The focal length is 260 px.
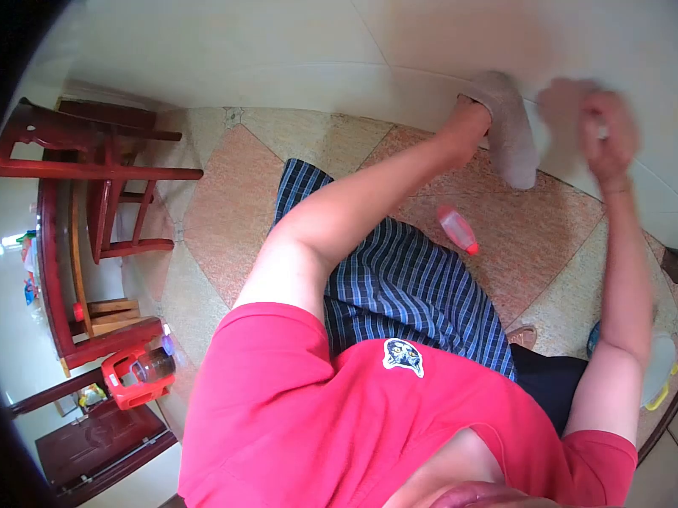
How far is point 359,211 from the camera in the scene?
0.886ft

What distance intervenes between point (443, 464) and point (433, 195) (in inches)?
22.40

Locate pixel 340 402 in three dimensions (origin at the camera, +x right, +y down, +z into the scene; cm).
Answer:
(-0.2, 9.0, 14.1)

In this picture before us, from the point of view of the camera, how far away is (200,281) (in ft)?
3.346

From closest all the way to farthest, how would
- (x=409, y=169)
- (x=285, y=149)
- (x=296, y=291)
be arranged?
1. (x=296, y=291)
2. (x=409, y=169)
3. (x=285, y=149)

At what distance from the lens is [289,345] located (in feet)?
0.533

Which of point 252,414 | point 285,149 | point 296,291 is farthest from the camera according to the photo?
point 285,149

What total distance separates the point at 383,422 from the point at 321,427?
51 millimetres

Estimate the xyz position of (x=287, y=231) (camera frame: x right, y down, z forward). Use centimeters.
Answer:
(-5.5, -2.3, 27.4)

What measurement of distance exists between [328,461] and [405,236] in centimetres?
34.0

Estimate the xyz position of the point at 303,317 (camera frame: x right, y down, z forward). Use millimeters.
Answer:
(-28, 47, 192)

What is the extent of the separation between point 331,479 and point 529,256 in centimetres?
62.2

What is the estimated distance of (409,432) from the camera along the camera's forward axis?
0.499 feet

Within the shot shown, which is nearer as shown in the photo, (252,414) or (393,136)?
(252,414)

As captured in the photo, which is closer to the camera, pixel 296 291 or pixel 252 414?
pixel 252 414

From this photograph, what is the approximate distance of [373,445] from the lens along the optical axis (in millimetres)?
130

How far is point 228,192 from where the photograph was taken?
0.886 metres

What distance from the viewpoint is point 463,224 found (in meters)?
0.330

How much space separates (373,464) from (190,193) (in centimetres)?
117.0

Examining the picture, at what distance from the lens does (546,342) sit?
0.496m

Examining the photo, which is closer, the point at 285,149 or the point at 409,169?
the point at 409,169

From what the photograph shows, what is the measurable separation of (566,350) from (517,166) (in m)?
0.562

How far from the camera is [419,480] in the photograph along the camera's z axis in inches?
4.76
